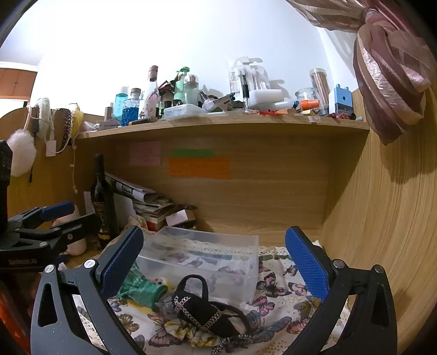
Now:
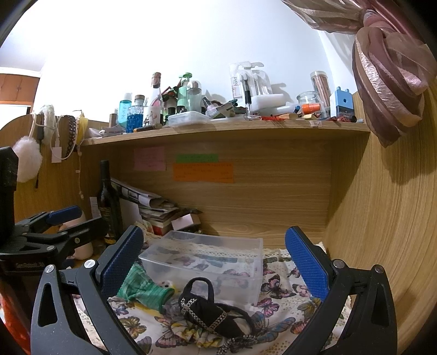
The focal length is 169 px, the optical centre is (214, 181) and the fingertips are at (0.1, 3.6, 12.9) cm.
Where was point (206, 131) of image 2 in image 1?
[203, 124]
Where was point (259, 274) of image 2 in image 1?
[254, 271]
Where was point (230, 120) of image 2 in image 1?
[227, 114]
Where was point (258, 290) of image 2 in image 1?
[254, 288]
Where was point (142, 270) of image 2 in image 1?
[134, 266]
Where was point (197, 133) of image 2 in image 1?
[194, 127]
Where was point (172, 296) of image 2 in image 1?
[166, 293]
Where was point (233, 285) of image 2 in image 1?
[227, 282]
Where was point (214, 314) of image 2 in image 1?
[208, 312]
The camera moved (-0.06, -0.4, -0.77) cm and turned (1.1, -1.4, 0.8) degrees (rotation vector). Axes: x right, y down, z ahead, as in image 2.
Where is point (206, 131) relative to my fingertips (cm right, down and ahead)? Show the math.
Match in image 1: (203, 124)
Lens distortion: small
Without the rotation = (203, 124) rotated by (-1.1, 1.4, -0.8) degrees = (206, 128)
Parallax in y = 128 - 131 = -3 px, too small to triangulate
Estimated depth: about 30.6 cm
Right of the camera: about -1.4 cm
Down from the camera: about -9.3 cm
From the fingertips = (right, down, depth) - fingertips = (-1.4, -9.3, 30.6) - (0.1, 3.6, 12.9) = (-1.5, -12.9, 17.7) cm
Between the fingers? no
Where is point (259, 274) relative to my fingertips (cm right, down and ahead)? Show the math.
Match in image 1: (254, 271)
Lens distortion: too large to triangulate
Estimated depth: about 26.9 cm
Right of the camera: about 8.2 cm
Down from the camera: about 17.1 cm
From the fingertips = (right, down, depth) - fingertips = (8.2, 17.1, 26.9) - (0.1, 3.6, 12.9) = (8.1, 13.5, 14.0) cm
Between the fingers? no
